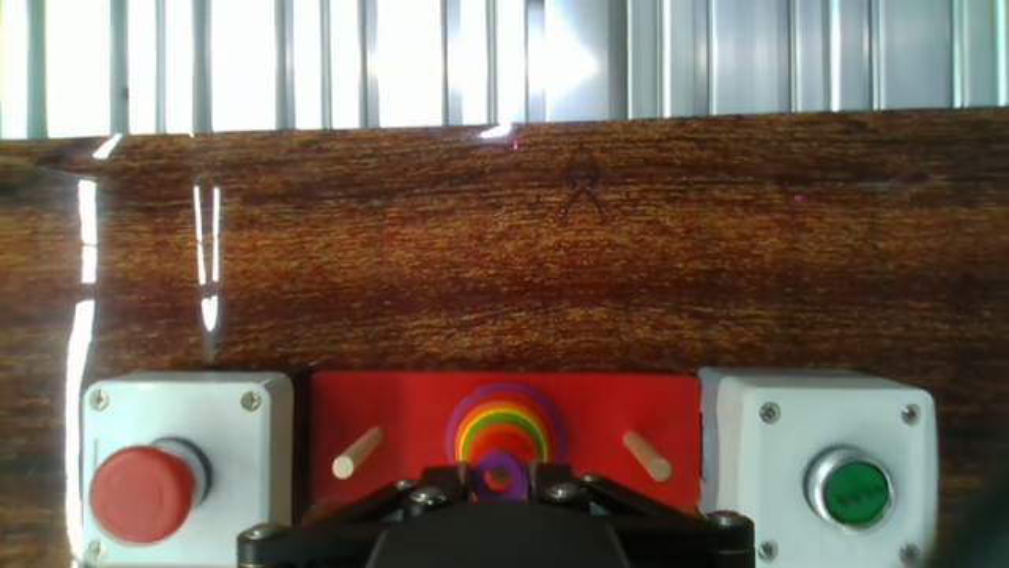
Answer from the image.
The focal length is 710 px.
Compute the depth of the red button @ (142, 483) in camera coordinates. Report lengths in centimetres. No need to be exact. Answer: 24
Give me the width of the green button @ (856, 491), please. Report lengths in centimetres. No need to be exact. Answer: 2
